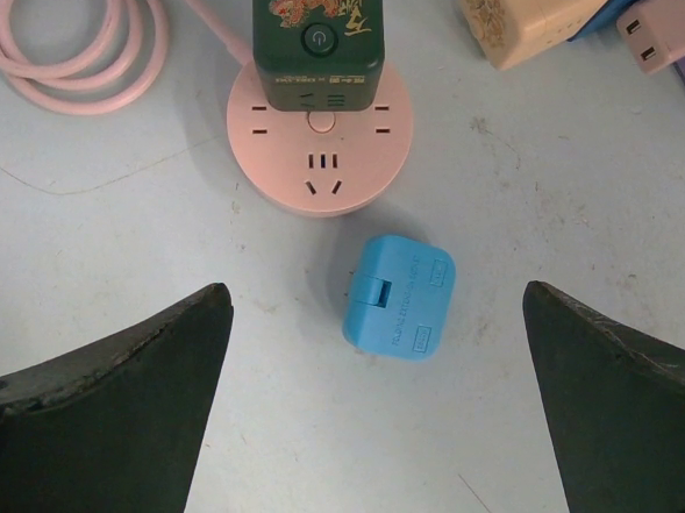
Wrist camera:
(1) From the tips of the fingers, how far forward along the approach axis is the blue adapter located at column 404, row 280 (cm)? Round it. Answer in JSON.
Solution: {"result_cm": 7}
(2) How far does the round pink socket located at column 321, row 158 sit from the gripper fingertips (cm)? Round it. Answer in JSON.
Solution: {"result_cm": 14}
